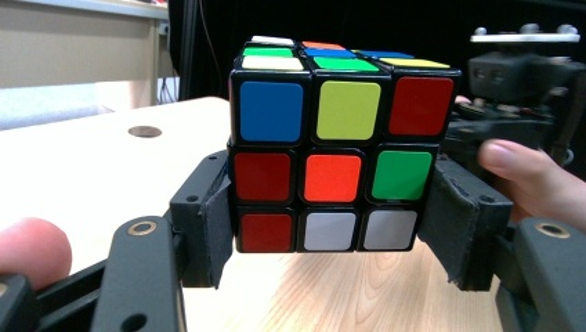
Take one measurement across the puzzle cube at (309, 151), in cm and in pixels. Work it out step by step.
Real span ~ 5.9 cm
Edges: (230, 141), (434, 167)
Span in the image = sqrt((434 - 230)**2 + (167 - 141)**2) = 206 px
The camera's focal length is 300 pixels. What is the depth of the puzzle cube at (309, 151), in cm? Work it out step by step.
Depth = focal length * real span / span in the image = 300 * 5.9 / 206 = 8.6 cm
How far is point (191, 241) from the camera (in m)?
0.07
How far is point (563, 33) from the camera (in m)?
0.20
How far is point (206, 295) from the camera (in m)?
0.23
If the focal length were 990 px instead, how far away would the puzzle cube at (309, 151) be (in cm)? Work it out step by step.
Depth = focal length * real span / span in the image = 990 * 5.9 / 206 = 28.4 cm
